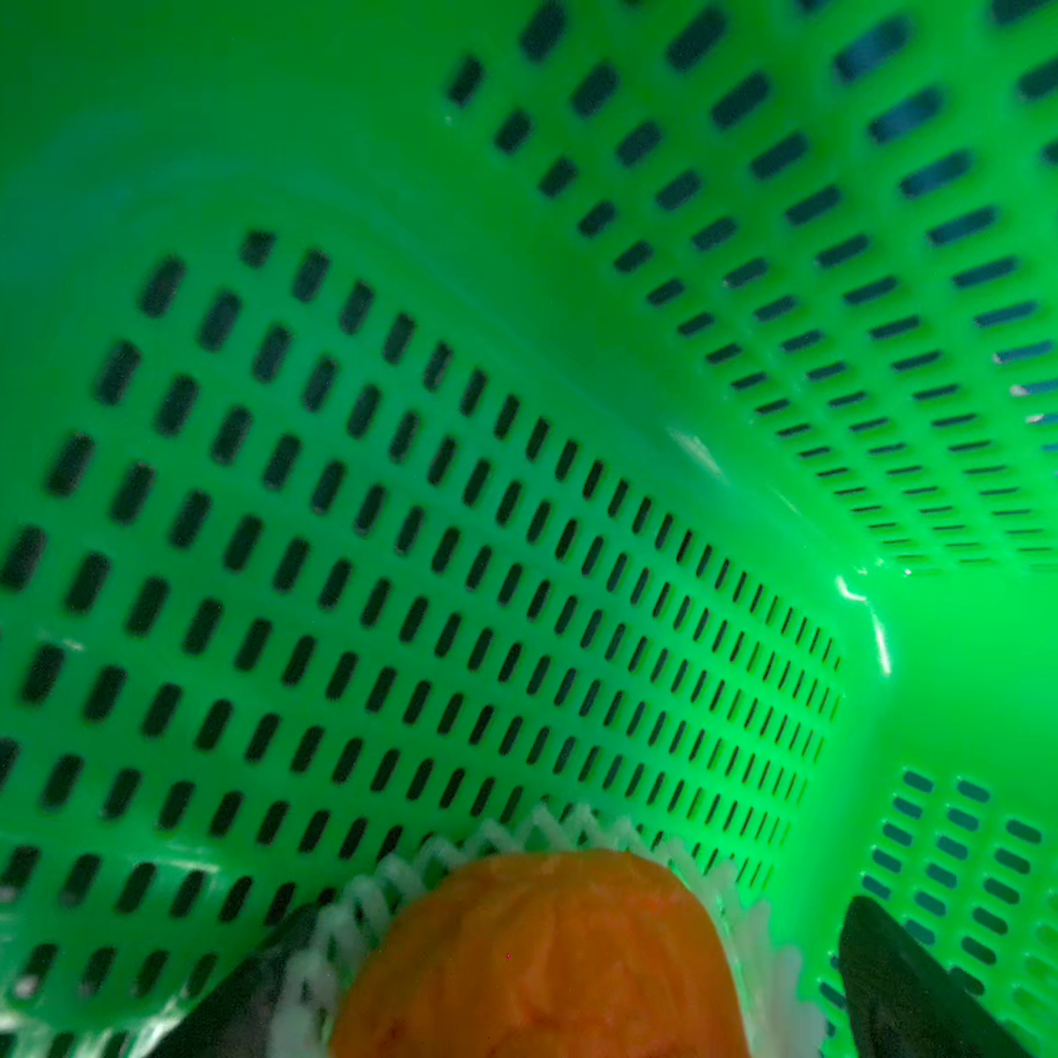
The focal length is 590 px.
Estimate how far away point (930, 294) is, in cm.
7.5
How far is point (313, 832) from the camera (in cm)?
9.4
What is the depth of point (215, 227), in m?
0.073
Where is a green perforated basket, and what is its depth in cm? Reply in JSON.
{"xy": [757, 424], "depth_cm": 11.4}
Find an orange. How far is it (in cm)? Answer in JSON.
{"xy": [552, 957], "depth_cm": 8.1}
